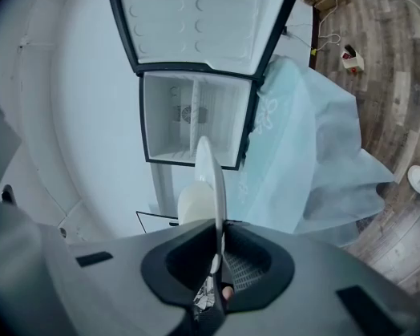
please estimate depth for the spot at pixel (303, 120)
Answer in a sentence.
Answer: Along the camera's viewing axis, the spot at pixel (303, 120) is 17.9 cm out.
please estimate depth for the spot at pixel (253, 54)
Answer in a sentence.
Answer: Along the camera's viewing axis, the spot at pixel (253, 54) is 24.5 cm out.
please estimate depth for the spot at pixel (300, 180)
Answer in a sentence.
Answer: Along the camera's viewing axis, the spot at pixel (300, 180) is 18.6 cm out.
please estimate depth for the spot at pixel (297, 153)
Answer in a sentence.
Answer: Along the camera's viewing axis, the spot at pixel (297, 153) is 20.0 cm out.
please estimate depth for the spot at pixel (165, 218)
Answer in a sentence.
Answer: Along the camera's viewing axis, the spot at pixel (165, 218) is 127.2 cm out.
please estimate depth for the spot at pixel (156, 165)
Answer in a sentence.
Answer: Along the camera's viewing axis, the spot at pixel (156, 165) is 120.0 cm out.
